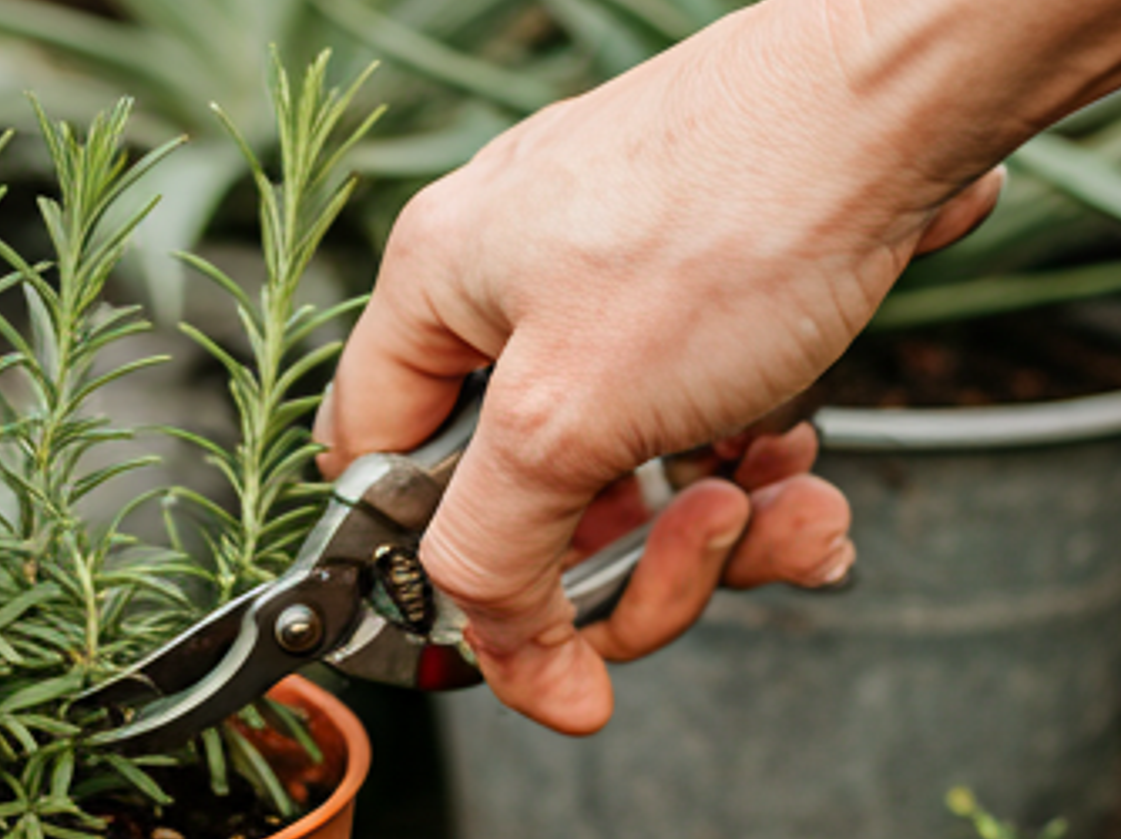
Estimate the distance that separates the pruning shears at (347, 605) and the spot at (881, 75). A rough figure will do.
0.17 m
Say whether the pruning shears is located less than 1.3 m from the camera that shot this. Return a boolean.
True
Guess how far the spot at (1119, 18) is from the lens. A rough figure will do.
0.52 m
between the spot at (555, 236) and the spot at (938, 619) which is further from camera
The spot at (938, 619)
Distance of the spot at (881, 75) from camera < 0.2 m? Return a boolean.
False
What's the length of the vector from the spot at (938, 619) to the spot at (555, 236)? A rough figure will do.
0.35 m
